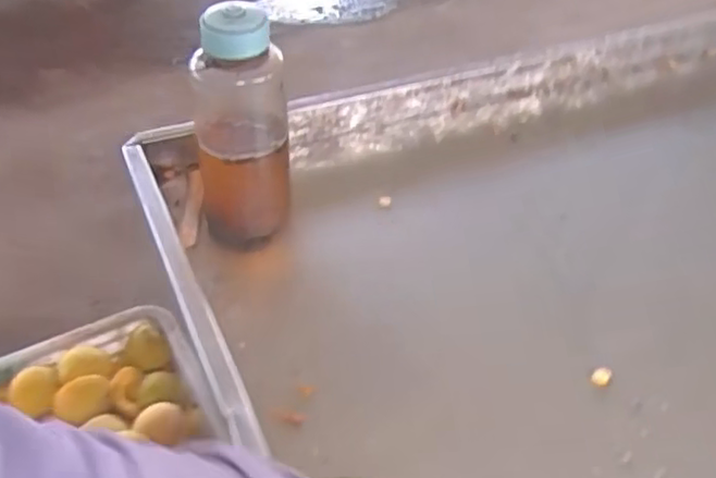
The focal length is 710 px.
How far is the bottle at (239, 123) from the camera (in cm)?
71.9
